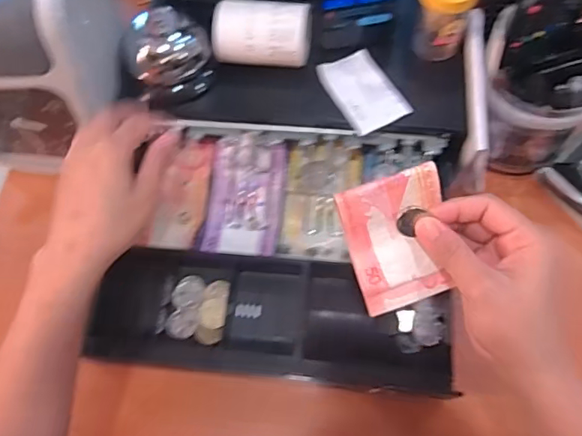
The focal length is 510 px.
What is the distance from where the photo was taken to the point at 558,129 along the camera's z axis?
46.4cm

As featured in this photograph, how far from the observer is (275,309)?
0.444 metres

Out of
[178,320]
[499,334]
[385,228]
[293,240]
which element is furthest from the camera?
[293,240]

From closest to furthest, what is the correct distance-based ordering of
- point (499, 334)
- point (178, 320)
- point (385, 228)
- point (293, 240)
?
point (499, 334), point (385, 228), point (178, 320), point (293, 240)

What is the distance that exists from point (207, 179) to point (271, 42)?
14.5 cm

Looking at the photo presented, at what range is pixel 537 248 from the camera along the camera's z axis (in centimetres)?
29.1

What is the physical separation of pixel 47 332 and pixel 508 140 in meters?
0.429

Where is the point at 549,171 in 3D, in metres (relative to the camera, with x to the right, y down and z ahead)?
(0.258, -0.046, 0.506)

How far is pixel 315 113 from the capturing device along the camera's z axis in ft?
1.629

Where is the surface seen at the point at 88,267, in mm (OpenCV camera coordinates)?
(-133, 33, 333)

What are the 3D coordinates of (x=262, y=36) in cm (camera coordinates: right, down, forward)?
(-2.5, -16.4, 45.7)

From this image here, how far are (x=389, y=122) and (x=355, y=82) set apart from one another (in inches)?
2.21

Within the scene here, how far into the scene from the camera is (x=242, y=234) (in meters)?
0.486

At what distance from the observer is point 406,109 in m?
0.457

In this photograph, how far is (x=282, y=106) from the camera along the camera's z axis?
19.73 inches

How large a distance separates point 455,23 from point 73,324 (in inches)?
15.61

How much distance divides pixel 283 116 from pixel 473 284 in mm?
276

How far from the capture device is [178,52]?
465 millimetres

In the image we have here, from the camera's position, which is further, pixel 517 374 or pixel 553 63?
pixel 553 63

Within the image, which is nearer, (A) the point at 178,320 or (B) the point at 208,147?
(A) the point at 178,320

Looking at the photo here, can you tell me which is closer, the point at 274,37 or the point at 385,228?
the point at 385,228

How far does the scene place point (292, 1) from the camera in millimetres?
473

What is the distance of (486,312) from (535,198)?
0.282m
